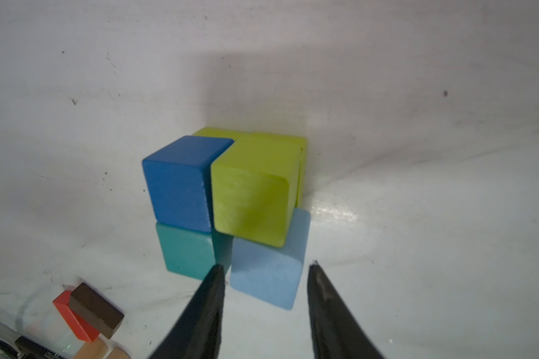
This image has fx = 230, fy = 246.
Q1. Name the side of the blue cube at pixel (176, 168) where the dark-brown block at pixel (87, 303) isn't, right or left.
A1. Right

Q2. In a depth map coloured red for near and blue for far, would the dark-brown block at pixel (87, 303) be redder than the teal cube at pixel (192, 249)?
A2. No

Q3. If you were aiming the camera, would you swing it right or left to put the dark-brown block at pixel (87, 303) dead centre?
A3. Left

Q4. To drag a selection box from the center of the dark-brown block at pixel (87, 303) to the center of the blue cube at pixel (176, 168) in top-origin pixel coordinates, would the y displacement be negative or positive?
A4. Negative

